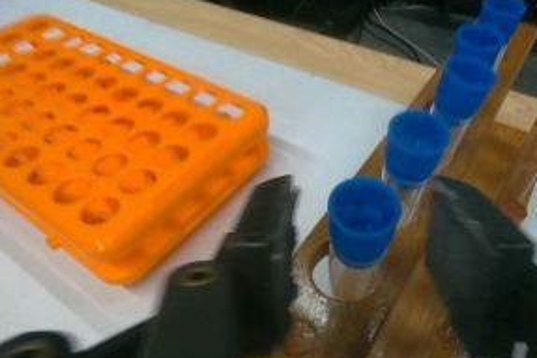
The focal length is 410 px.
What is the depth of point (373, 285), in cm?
11.8
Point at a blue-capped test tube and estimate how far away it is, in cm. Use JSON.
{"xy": [468, 77], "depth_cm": 13.0}
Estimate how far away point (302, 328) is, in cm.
11.3
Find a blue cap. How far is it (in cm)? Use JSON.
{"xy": [363, 205], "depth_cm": 8.3}
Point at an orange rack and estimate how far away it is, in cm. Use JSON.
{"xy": [111, 143], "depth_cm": 22.1}
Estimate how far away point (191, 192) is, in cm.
20.9
